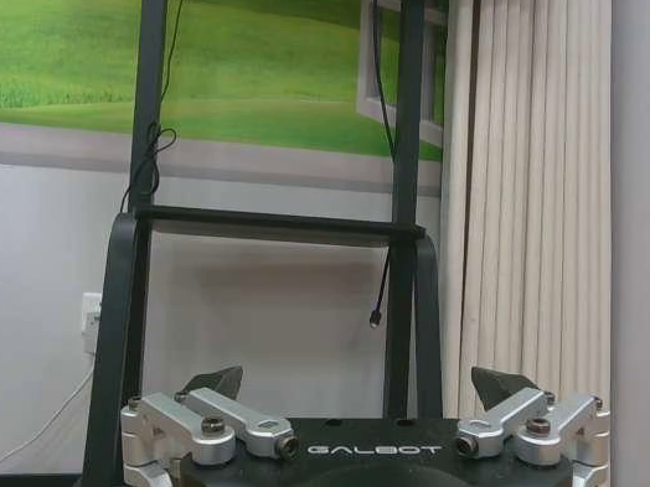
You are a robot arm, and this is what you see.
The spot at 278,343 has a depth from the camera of 1.053 m.
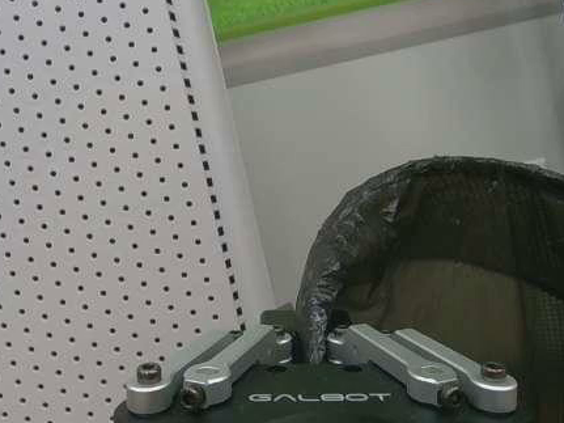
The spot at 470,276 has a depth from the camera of 0.274 m.
